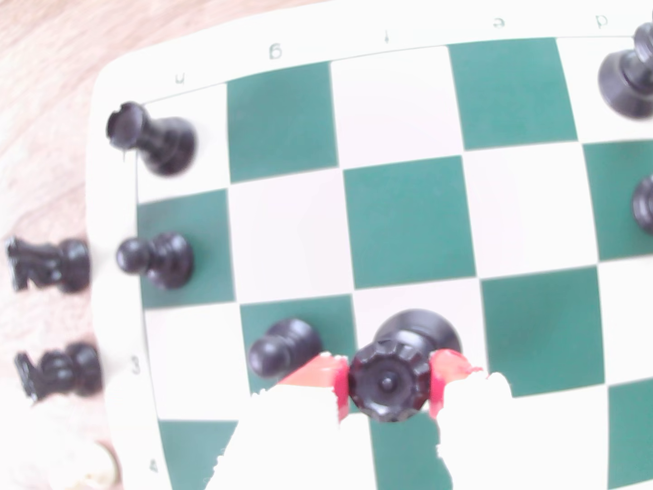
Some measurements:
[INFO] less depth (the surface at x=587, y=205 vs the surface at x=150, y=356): The surface at x=587, y=205
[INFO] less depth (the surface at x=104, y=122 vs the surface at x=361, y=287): The surface at x=361, y=287
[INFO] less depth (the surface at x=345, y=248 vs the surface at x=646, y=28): The surface at x=646, y=28
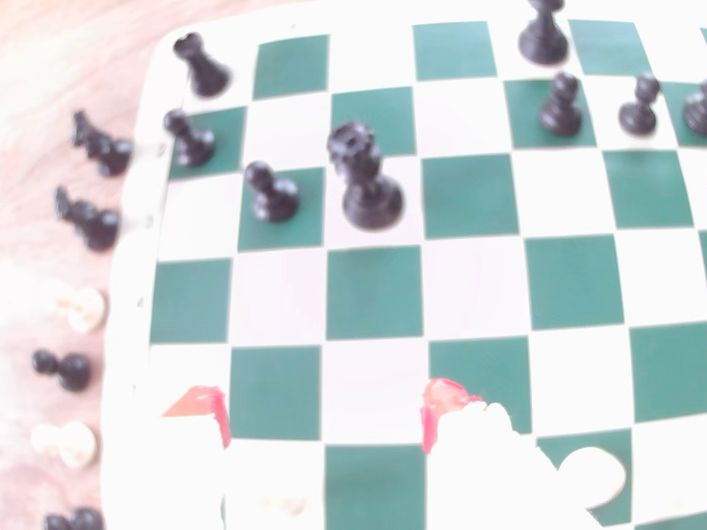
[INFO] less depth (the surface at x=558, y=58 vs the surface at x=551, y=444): The surface at x=551, y=444
